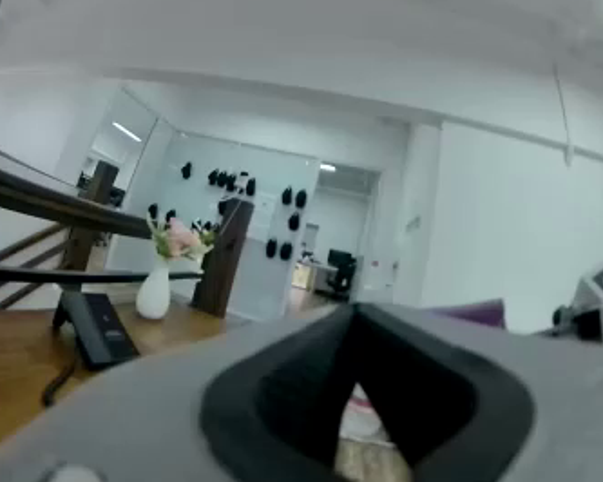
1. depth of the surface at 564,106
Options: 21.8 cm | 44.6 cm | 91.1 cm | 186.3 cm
186.3 cm
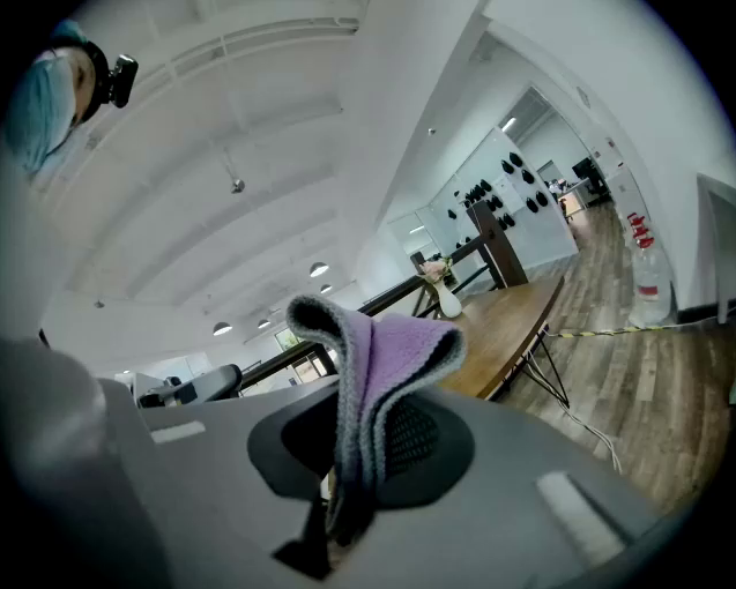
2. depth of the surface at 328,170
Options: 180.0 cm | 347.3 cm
347.3 cm
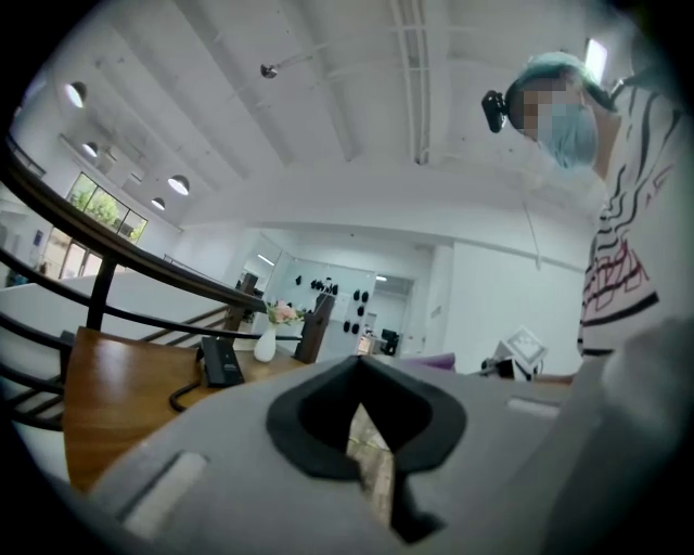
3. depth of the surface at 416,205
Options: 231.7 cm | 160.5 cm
231.7 cm
